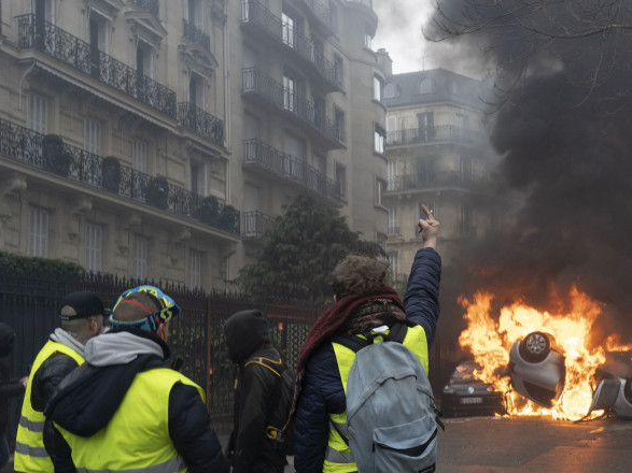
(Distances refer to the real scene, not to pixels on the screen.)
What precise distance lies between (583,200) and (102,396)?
74.2 ft

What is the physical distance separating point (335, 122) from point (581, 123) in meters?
15.1

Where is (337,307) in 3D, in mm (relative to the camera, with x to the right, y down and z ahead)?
(85, 281, 3407)

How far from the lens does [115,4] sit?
2355 centimetres

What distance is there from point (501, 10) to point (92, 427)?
1810 cm

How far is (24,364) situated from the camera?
1080cm

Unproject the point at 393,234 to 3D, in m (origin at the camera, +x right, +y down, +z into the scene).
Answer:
(4.86, -0.10, 54.27)

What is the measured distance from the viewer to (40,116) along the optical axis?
69.6ft

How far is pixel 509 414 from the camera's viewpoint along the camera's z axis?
19535 mm

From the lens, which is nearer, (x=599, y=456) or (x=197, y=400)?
(x=197, y=400)

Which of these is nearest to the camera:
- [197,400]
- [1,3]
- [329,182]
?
[197,400]

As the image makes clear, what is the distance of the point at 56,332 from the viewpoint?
4524 millimetres

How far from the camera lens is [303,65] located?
34.1m

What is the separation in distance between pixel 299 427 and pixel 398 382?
1.64 ft

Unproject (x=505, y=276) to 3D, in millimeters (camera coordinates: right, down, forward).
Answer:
(5208, 1110, 23703)

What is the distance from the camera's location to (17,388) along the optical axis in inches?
272

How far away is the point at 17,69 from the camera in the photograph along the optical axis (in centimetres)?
2029

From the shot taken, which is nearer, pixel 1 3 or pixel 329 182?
pixel 1 3

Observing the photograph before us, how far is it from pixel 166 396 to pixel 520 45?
19555 millimetres

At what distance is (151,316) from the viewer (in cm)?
327

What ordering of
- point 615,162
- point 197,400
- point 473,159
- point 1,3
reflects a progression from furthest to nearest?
1. point 473,159
2. point 615,162
3. point 1,3
4. point 197,400

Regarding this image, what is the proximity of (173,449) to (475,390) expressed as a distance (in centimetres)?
1652

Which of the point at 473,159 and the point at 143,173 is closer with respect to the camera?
the point at 143,173
